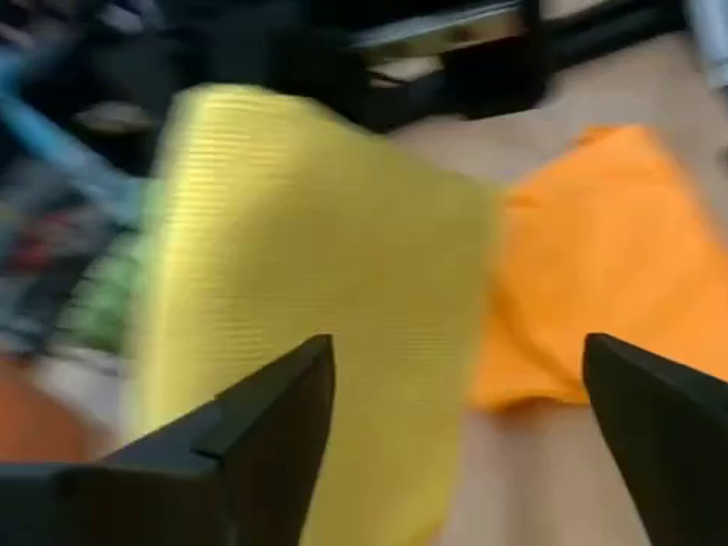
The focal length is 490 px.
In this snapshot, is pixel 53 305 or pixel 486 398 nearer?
pixel 486 398

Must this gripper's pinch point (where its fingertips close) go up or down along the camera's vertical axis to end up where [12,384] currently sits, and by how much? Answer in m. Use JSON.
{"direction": "down", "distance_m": 0.067}

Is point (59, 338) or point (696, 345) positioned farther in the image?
point (59, 338)

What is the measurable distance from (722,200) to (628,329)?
0.126m

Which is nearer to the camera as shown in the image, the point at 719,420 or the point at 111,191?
the point at 719,420

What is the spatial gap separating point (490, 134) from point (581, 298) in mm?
247

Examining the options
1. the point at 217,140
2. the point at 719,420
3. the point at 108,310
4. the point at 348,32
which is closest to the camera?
the point at 719,420

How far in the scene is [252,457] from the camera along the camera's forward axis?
0.226 feet

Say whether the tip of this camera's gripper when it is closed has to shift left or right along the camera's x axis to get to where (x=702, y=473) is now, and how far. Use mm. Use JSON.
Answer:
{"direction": "right", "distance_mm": 27}

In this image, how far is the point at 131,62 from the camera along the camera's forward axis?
164 mm

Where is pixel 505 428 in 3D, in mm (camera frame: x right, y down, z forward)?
(81, 88, 272)

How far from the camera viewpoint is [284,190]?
119 millimetres

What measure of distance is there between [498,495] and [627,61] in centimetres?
41.4

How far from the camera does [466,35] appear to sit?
5.47 inches

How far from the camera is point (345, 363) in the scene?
0.459 feet

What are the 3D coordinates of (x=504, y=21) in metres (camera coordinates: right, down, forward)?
(0.039, -0.069, 0.132)

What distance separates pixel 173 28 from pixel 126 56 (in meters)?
0.018

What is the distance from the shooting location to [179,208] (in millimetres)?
113

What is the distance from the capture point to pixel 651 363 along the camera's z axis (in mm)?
82

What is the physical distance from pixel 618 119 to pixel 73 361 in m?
0.610

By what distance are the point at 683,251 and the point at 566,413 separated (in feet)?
0.371

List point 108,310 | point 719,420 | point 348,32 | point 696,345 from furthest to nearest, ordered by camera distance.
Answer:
point 108,310
point 696,345
point 348,32
point 719,420

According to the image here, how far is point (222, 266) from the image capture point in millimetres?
116

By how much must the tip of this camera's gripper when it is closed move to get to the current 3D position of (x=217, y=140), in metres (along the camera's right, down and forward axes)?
(-0.053, -0.050, 0.006)

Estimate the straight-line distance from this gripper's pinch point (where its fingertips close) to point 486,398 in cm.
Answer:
17.6

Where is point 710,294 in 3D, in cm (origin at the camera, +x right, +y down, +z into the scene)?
(18.1, 1.1, 23.9)

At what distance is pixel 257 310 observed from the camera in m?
0.123
